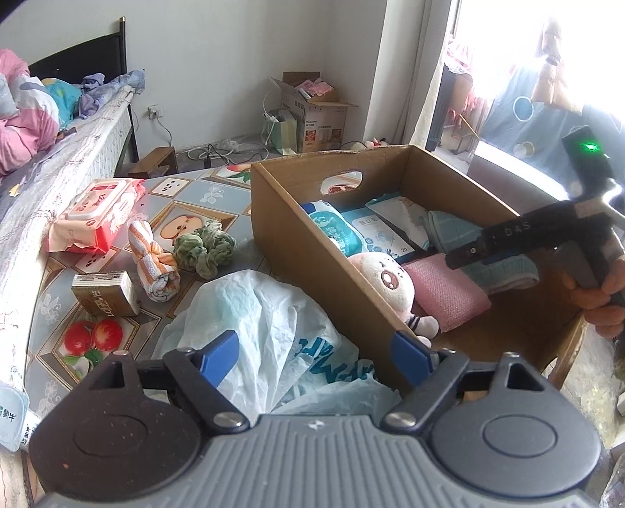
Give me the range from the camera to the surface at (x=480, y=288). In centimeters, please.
34.2
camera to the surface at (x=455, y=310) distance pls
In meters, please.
0.314
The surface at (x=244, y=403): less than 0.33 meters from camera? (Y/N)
Y.
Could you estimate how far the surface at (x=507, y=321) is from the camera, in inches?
13.5
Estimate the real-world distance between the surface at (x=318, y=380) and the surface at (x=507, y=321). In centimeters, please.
31.5
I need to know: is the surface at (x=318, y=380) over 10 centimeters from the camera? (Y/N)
Y.
